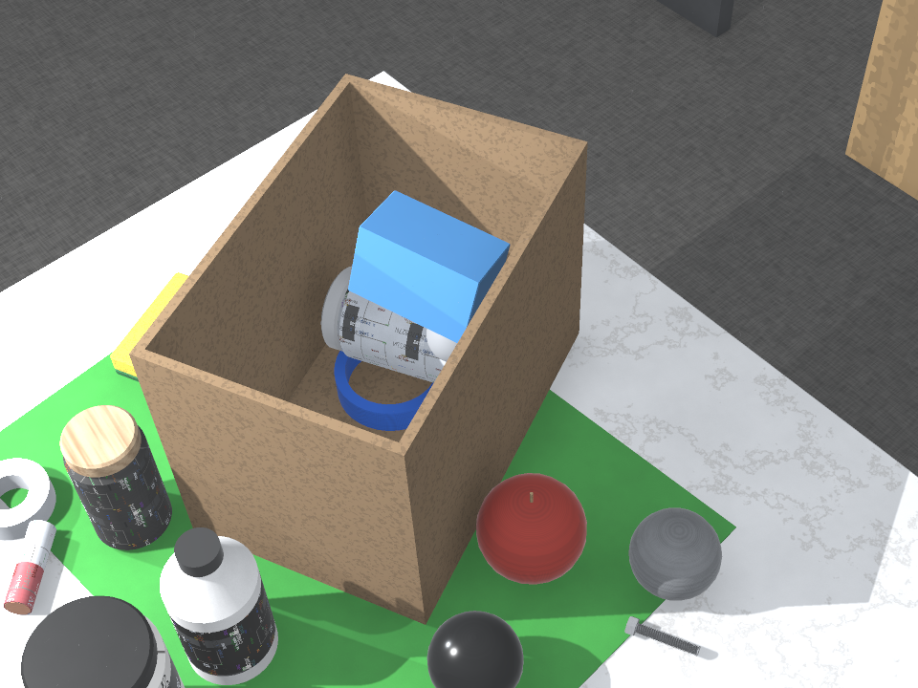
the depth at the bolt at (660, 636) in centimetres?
Approx. 97.5 centimeters
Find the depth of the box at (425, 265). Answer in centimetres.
Approx. 94.6 centimeters
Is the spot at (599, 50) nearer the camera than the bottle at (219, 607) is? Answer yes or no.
No
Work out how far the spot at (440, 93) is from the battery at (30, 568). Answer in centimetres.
Approx. 146.9 centimeters
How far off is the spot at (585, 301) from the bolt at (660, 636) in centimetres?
Approx. 32.7 centimeters
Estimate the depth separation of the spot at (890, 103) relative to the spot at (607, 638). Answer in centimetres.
Approx. 106.9 centimeters
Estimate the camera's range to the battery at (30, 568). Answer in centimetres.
Approx. 101.9 centimeters
